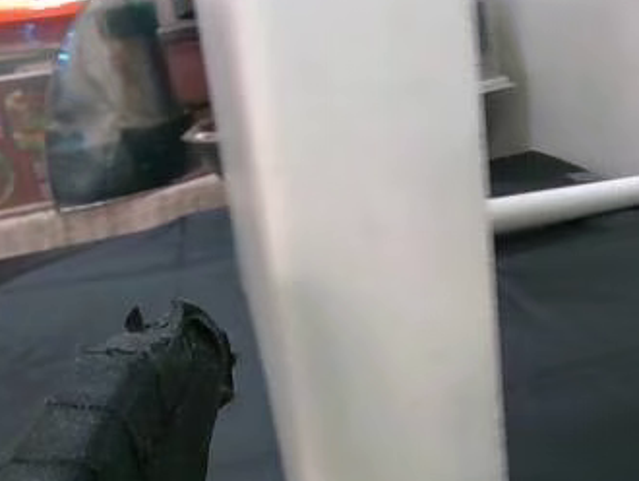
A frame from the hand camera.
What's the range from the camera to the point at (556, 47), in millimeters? 775 mm.
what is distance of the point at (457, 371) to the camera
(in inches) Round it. 5 in.
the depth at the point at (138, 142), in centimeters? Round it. 104 cm.
